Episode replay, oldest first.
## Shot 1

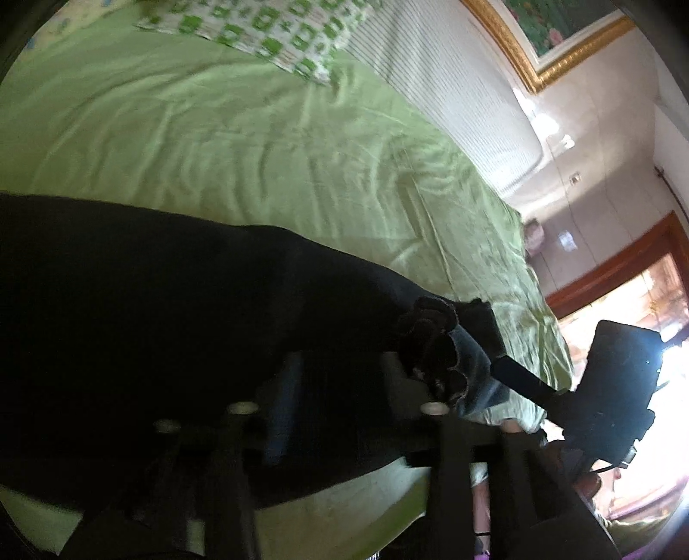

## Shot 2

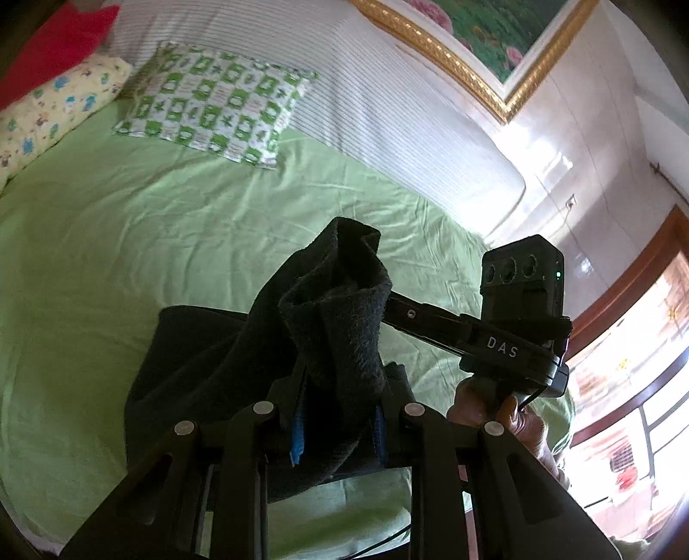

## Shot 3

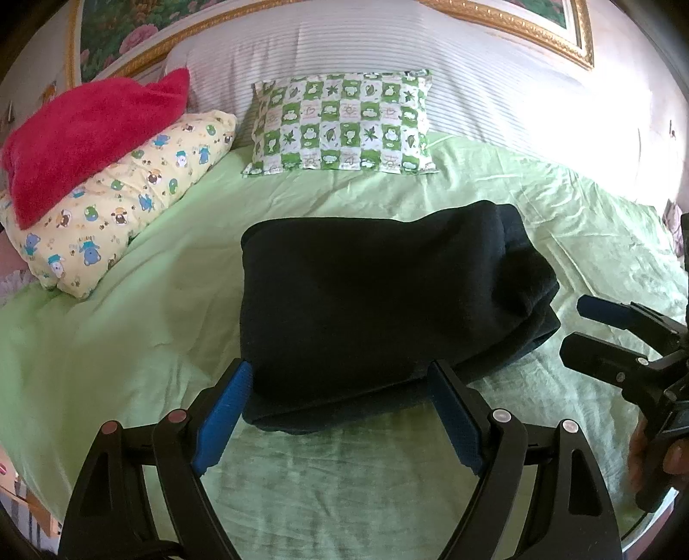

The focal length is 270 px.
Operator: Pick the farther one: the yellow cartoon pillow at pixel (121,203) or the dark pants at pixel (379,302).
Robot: the yellow cartoon pillow
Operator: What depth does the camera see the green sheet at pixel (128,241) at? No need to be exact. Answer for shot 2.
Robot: 24cm
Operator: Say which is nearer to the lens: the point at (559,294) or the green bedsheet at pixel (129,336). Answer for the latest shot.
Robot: the green bedsheet at pixel (129,336)
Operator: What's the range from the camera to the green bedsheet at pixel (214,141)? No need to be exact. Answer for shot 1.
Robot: 18cm
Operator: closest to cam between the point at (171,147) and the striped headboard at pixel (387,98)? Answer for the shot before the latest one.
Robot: the point at (171,147)
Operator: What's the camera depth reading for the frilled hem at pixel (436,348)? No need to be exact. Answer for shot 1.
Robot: 16cm
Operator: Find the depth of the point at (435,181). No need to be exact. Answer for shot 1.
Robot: 45cm
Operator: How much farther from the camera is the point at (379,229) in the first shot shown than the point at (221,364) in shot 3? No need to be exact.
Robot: 9cm
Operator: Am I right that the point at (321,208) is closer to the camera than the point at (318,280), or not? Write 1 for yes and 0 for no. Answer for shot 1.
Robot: 0
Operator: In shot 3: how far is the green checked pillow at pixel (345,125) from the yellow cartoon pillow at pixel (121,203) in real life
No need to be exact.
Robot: 39cm
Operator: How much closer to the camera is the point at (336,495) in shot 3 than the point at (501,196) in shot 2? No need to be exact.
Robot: 65cm
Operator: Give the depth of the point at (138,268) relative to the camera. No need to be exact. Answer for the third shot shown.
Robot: 27cm
